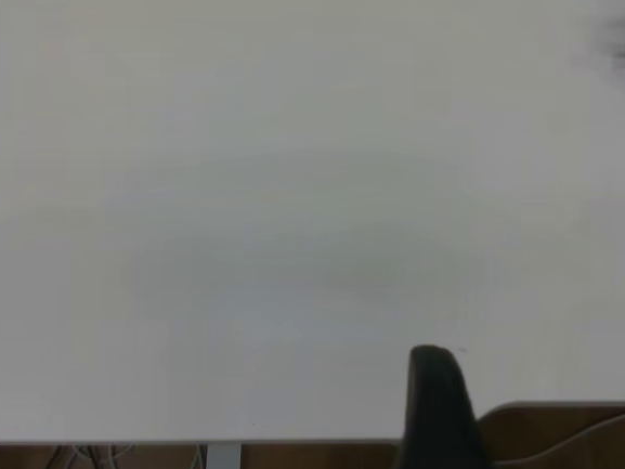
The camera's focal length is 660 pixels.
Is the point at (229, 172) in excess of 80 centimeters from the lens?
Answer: no
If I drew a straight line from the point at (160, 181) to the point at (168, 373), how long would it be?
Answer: 15.8 centimeters
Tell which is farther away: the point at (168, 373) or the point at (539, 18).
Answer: the point at (539, 18)
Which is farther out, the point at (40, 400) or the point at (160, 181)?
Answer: the point at (160, 181)
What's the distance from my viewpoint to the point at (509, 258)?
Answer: 49.3 centimeters
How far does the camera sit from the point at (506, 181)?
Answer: 52.2 centimeters
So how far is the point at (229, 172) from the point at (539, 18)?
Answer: 30.9 centimeters
